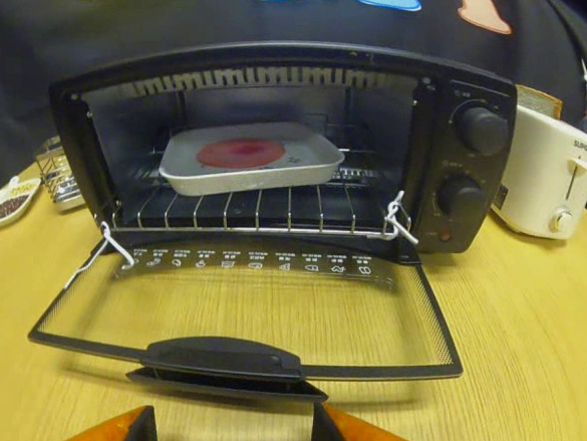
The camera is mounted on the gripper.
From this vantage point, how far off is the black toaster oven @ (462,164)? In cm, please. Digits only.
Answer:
20.7
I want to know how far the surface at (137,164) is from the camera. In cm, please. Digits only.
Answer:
28.7
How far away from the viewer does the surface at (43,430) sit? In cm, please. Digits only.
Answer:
10.7
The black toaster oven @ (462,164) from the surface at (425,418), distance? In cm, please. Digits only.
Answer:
19.1
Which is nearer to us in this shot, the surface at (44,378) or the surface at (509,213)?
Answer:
surface at (44,378)
